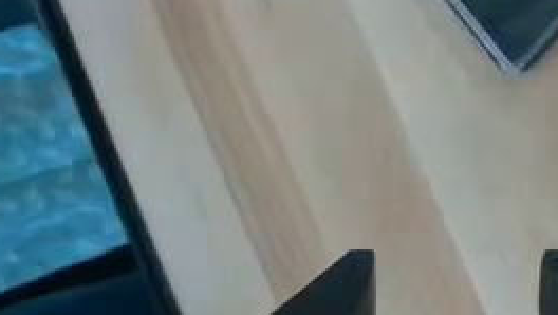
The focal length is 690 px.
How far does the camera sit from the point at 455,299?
148mm

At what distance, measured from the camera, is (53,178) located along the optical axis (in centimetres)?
163.1

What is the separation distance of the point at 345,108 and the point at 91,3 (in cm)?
13.6

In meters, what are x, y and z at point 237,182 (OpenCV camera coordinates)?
(-0.011, 0.008, 0.211)

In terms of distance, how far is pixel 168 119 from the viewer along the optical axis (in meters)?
0.237

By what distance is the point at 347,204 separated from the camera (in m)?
0.172

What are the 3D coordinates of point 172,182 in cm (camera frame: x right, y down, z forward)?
(-3.5, 0.9, 24.5)

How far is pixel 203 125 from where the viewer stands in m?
0.220

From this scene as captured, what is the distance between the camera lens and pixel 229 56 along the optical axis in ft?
0.656

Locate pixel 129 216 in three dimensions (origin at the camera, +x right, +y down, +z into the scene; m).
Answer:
(-0.054, 0.023, 0.272)

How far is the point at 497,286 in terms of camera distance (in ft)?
0.452

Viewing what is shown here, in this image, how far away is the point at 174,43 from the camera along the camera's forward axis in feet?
0.730

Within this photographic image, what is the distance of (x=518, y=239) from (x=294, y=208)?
0.243 feet

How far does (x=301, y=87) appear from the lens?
0.579 feet
